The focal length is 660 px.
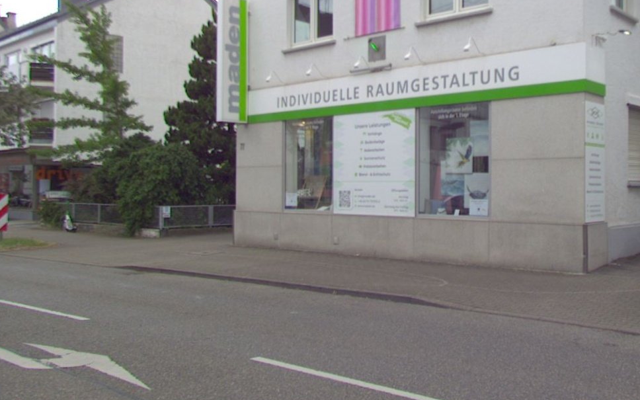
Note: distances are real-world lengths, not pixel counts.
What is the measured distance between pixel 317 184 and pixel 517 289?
7648 millimetres

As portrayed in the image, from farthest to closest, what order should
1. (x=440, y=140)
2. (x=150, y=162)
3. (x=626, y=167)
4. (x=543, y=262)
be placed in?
1. (x=150, y=162)
2. (x=440, y=140)
3. (x=626, y=167)
4. (x=543, y=262)

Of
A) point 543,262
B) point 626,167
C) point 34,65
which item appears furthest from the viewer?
point 34,65

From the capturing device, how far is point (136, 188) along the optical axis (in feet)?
69.7

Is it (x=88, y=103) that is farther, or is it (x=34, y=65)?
(x=34, y=65)

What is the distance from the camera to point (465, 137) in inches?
539

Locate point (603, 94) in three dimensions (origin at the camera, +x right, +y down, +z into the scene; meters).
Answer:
(4.88, -1.78, 10.82)

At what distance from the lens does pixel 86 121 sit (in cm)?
3291

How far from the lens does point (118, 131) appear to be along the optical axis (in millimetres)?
28803

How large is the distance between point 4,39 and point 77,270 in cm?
2614

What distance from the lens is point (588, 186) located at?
34.5ft

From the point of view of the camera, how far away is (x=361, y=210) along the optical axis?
1423 centimetres

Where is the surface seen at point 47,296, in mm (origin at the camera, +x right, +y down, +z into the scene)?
(-3940, 1364, 10387)

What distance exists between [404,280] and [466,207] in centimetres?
258

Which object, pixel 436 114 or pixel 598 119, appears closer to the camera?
pixel 598 119

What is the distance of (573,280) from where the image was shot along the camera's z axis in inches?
396

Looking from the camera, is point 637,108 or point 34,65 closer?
point 637,108

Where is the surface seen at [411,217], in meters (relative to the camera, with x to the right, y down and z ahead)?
(1.87, 0.34, 13.24)

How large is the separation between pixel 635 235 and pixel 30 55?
31.6 metres

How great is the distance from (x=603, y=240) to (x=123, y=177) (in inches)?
616

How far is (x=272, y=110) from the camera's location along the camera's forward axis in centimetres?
1640

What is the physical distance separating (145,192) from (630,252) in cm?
1427

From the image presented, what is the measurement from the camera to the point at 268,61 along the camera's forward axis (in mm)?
16633
